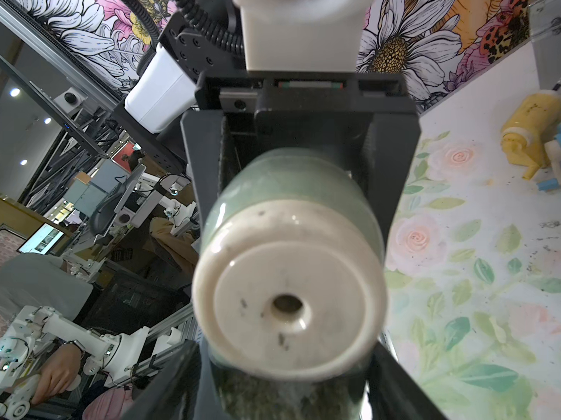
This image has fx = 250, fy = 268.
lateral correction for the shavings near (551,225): Right.
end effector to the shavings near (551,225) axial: 218 mm.
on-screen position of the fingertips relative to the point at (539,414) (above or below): Above.
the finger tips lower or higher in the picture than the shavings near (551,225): Lower.
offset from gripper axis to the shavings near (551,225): 348 mm right and 72 mm down.
